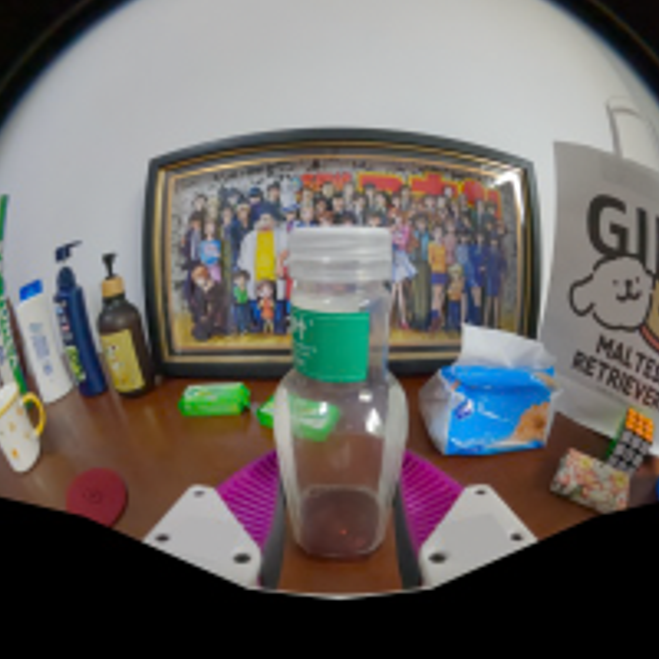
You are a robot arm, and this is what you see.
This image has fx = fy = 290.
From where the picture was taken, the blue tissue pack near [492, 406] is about 233 millimeters away.
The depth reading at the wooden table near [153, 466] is 223 millimeters.
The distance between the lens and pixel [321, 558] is 151 millimeters.
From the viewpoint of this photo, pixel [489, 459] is 228 millimeters away.
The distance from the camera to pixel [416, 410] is 319 millimeters.
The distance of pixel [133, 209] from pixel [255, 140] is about 269 millimeters.
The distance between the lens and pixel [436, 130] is 353 millimeters.
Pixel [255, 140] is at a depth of 314 millimeters.
